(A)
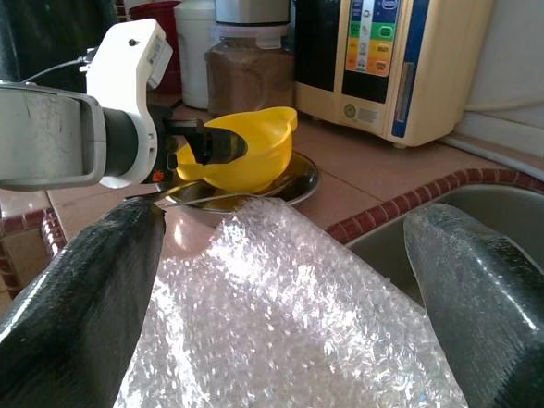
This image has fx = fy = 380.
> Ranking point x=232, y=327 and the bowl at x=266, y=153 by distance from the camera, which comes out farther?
the bowl at x=266, y=153
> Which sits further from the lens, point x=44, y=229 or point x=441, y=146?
The more distant is point x=441, y=146.
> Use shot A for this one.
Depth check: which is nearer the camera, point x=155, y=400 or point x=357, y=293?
Point x=155, y=400.
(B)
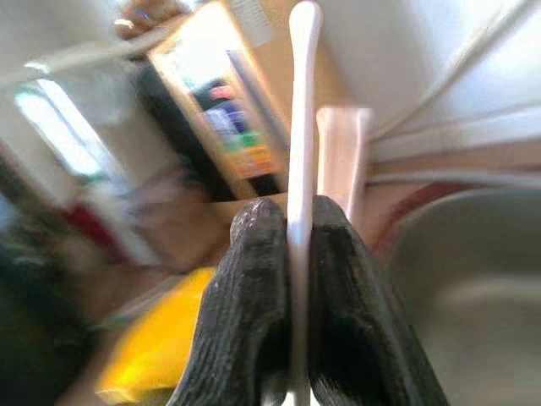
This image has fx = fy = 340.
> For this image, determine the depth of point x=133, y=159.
About 50.8 centimeters.
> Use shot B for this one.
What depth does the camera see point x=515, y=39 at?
Approximately 34.8 centimeters.
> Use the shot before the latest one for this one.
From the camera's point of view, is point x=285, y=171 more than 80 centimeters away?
Nope.
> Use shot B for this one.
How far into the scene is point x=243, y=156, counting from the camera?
Its depth is about 44.8 centimeters.
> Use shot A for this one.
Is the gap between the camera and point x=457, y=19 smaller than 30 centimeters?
Nope.
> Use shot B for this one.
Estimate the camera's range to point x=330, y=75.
46.4 centimeters from the camera.
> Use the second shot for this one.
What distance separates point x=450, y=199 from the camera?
Its depth is about 38.8 centimeters.
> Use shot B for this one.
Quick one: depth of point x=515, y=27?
34.2 centimeters from the camera.
